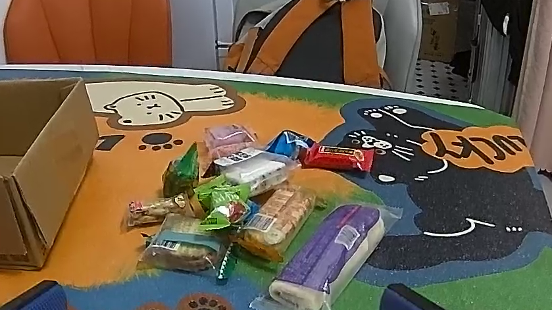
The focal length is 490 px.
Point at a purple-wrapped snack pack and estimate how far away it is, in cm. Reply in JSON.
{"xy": [321, 269], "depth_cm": 35.1}
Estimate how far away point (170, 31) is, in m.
1.29
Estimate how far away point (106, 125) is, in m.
0.65
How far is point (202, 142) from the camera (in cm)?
58.9
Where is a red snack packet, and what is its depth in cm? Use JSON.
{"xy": [321, 156], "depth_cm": 51.8}
